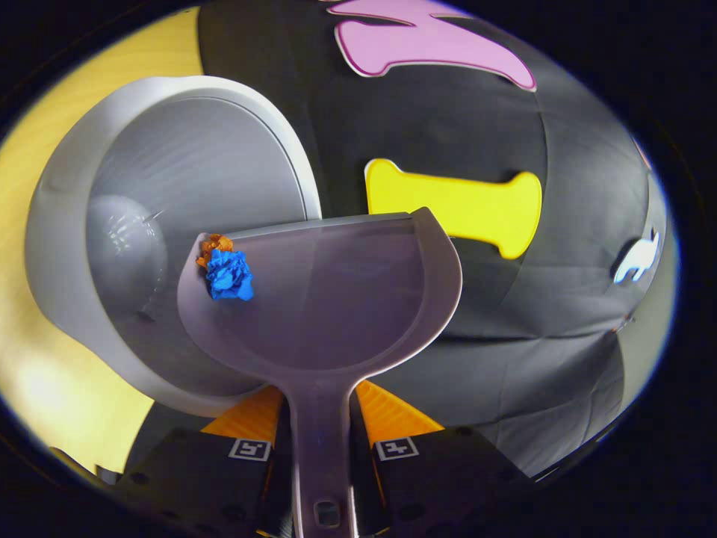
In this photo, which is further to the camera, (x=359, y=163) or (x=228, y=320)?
(x=359, y=163)

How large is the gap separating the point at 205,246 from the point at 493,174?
475 millimetres

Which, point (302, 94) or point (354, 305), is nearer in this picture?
point (354, 305)

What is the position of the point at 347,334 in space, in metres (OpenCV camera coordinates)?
(-0.007, 0.052, 0.162)

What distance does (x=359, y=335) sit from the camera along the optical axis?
16.2cm

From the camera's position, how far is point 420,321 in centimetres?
16.4

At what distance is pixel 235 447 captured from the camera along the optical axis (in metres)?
0.05

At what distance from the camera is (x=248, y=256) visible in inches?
7.37

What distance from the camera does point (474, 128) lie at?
0.32m

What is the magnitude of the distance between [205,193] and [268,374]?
0.21m

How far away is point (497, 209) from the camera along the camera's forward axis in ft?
1.34

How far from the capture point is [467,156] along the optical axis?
363 millimetres

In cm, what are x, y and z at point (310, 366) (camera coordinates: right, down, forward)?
(-3.1, 7.6, 14.8)

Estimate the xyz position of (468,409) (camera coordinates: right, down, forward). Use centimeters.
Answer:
(37.3, 48.8, 57.8)

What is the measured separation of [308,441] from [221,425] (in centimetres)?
4.1

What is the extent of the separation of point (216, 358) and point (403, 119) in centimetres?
46.5

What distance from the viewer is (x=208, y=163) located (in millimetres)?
182

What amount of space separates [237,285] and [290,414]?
119 mm

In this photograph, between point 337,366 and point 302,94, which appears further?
point 302,94

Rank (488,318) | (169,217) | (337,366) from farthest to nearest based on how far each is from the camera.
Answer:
(488,318) > (169,217) > (337,366)

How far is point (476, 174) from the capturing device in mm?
381

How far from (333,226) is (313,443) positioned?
180 mm

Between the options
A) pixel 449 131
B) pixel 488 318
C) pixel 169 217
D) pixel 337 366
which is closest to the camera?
pixel 337 366
